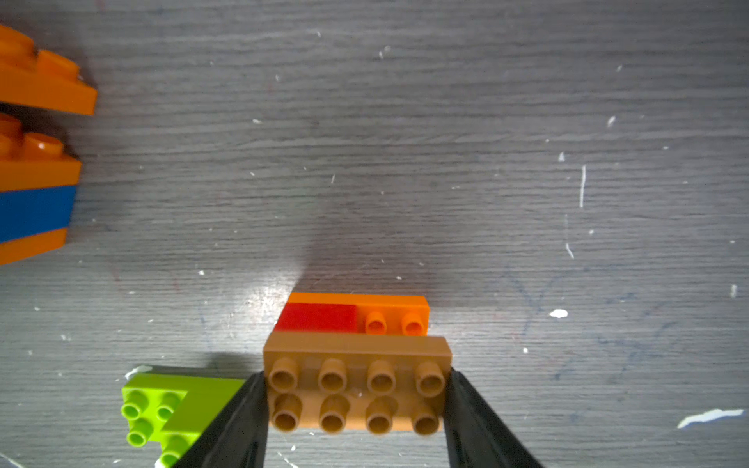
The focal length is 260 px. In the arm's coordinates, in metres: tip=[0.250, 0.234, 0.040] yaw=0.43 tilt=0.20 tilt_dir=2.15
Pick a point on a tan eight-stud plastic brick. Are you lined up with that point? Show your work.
Tan eight-stud plastic brick: at (356, 388)
Where the gripper would land: (365, 385)
Offset right in the picture ≈ -0.003 m
Offset up in the picture ≈ 0.006 m
Picture right, in the arm's axes = (cos(yaw), sin(yaw)) = (cos(0.43), sin(0.43)) = (0.909, 0.417)
Picture up, in the arm's axes = (-sin(yaw), cos(yaw)) = (-0.417, 0.909)
Move = offset right × picture right + offset up × picture up = -0.003 × (0.909, 0.417) + 0.006 × (-0.417, 0.909) = (-0.005, 0.004) m
Target = tip + move = (0.250, 0.234) + (-0.005, 0.004) = (0.245, 0.238) m
Length of the move = √((-0.005)² + 0.004²) = 0.006 m
Lined up (within 0.02 m)? 0.006 < 0.02, so yes
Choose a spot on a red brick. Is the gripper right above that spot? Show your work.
Red brick: at (315, 318)
Where the gripper would land: (365, 385)
Offset right in the picture ≈ -0.020 m
Offset up in the picture ≈ 0.019 m
Picture right, in the arm's axes = (cos(yaw), sin(yaw)) = (cos(0.43), sin(0.43)) = (0.909, 0.417)
Picture up, in the arm's axes = (-sin(yaw), cos(yaw)) = (-0.417, 0.909)
Move = offset right × picture right + offset up × picture up = -0.020 × (0.909, 0.417) + 0.019 × (-0.417, 0.909) = (-0.026, 0.009) m
Target = tip + move = (0.250, 0.234) + (-0.026, 0.009) = (0.224, 0.243) m
Length of the move = √((-0.026)² + 0.009²) = 0.028 m
Lined up (within 0.02 m)? 0.028 ≥ 0.02, so no
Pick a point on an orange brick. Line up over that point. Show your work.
Orange brick: at (389, 319)
Where the gripper would land: (365, 385)
Offset right in the picture ≈ 0.008 m
Offset up in the picture ≈ 0.014 m
Picture right, in the arm's axes = (cos(yaw), sin(yaw)) = (cos(0.43), sin(0.43)) = (0.909, 0.417)
Picture up, in the arm's axes = (-sin(yaw), cos(yaw)) = (-0.417, 0.909)
Move = offset right × picture right + offset up × picture up = 0.008 × (0.909, 0.417) + 0.014 × (-0.417, 0.909) = (0.001, 0.016) m
Target = tip + move = (0.250, 0.234) + (0.001, 0.016) = (0.251, 0.250) m
Length of the move = √(0.001² + 0.016²) = 0.016 m
Lined up to begin with (within 0.02 m)? 0.016 < 0.02, so yes
